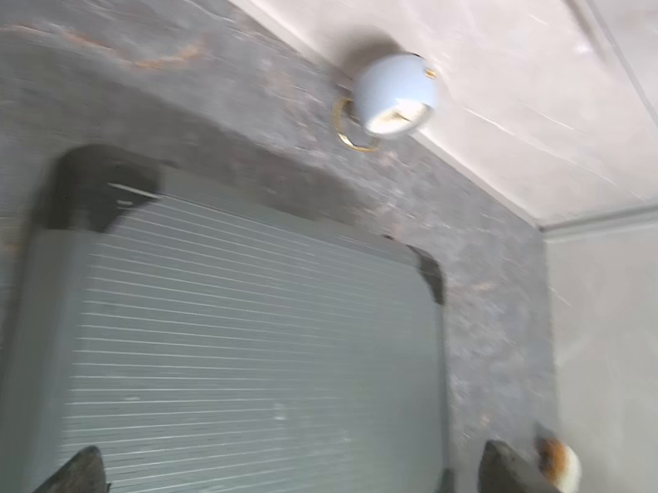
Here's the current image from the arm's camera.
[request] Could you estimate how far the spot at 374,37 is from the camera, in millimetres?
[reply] 465 millimetres, roughly.
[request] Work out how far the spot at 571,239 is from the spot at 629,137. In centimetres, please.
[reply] Close to 28.3 centimetres.
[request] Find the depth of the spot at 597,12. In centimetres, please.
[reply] Estimated at 43.9 centimetres.
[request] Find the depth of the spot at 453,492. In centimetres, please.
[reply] 32.8 centimetres from the camera.
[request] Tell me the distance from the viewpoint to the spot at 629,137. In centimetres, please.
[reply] I'd estimate 62.9 centimetres.
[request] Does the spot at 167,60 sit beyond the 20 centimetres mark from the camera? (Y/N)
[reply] Y
